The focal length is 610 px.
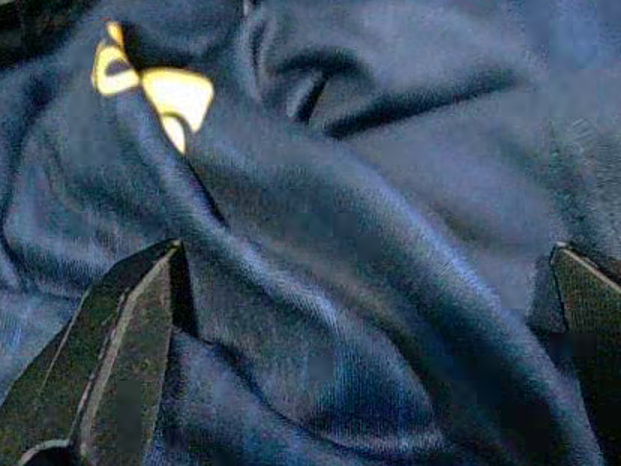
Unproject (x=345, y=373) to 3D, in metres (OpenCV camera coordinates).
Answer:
(0.006, 0.023, 0.101)

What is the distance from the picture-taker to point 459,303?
0.099 meters

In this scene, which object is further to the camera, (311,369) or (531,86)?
(531,86)

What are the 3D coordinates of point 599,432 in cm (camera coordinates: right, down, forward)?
(4.2, 2.9, 9.1)

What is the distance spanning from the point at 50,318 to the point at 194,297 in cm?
2.6

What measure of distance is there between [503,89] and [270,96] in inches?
1.95

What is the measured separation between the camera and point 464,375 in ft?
0.327

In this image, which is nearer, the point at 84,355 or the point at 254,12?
the point at 84,355

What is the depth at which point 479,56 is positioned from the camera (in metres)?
0.127

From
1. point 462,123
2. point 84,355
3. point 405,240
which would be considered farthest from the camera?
point 462,123

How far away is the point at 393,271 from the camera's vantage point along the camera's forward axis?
0.100 m

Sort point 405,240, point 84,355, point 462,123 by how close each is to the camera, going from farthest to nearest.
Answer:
point 462,123
point 405,240
point 84,355

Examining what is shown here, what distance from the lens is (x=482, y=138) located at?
120 millimetres

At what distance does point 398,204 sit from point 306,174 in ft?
0.054

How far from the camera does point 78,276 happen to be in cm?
11.5

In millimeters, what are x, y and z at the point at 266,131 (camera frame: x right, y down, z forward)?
(-8, -19, 111)

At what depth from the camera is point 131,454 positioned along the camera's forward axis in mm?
83

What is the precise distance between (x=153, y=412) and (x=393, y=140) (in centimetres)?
6.5

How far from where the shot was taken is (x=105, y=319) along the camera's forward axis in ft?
0.270

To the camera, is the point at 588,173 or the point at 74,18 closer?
the point at 588,173

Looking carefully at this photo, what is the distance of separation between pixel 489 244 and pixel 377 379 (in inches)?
1.37

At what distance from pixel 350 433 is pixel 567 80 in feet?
0.264

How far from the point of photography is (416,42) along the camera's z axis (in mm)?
122
